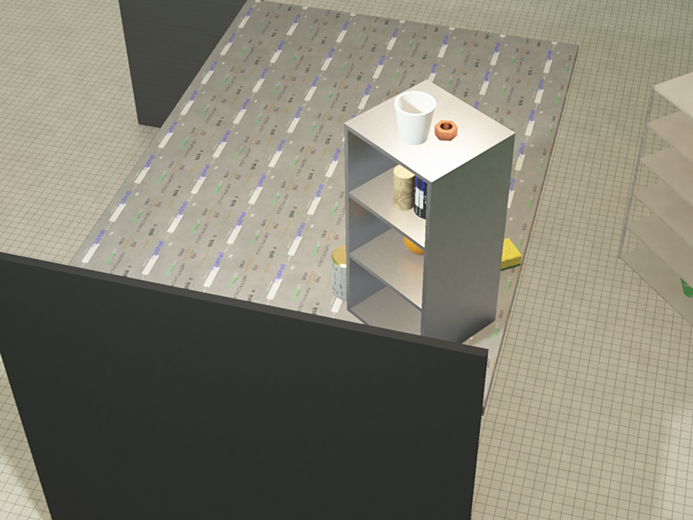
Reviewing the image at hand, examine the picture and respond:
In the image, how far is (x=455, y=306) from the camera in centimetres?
242.4

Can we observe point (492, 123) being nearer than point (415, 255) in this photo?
Yes

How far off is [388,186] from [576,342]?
4.508ft

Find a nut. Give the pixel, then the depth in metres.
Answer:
(445, 130), 2.206 metres

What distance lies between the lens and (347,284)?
2.549 m

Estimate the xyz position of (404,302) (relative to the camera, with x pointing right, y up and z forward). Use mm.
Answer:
(130, -94, 2609)

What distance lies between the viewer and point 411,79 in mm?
3271

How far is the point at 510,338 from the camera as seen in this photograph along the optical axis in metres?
3.561

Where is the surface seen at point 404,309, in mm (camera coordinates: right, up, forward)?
(129, -110, 2592)

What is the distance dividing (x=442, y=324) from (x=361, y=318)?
0.223m

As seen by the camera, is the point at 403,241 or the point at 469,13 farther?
the point at 469,13

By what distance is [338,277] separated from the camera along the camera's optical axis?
258.3 cm

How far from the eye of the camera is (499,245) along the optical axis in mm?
2417

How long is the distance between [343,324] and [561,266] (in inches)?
70.16

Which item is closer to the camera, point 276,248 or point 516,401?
point 276,248

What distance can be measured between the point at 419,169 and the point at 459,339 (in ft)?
1.658

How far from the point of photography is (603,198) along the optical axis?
4.044 m

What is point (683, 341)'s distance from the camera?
3.542 meters
